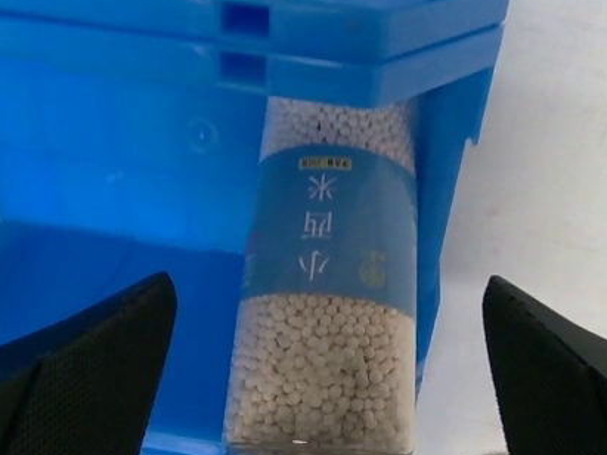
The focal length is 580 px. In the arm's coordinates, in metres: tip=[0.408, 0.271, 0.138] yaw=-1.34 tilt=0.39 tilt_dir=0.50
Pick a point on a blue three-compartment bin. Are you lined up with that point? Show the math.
Blue three-compartment bin: at (93, 21)
Spot straight below the gripper: (339, 238)
Offset right in the picture ≈ -0.054 m
Offset up in the picture ≈ 0.062 m
Picture right, in the arm's axes = (cos(yaw), sin(yaw)) = (cos(-1.34), sin(-1.34)) = (0.229, -0.973)
Picture up, in the arm's axes = (-sin(yaw), cos(yaw)) = (0.973, 0.229)
Move = offset right · picture right + offset up · picture up = -0.054 · (0.229, -0.973) + 0.062 · (0.973, 0.229) = (0.048, 0.067) m
Goal = tip + move = (0.408, 0.271) + (0.048, 0.067) = (0.456, 0.338) m
Distance to move = √(0.048² + 0.067²) = 0.082 m
Lined up (within 0.02 m)? 0.082 ≥ 0.02, so no
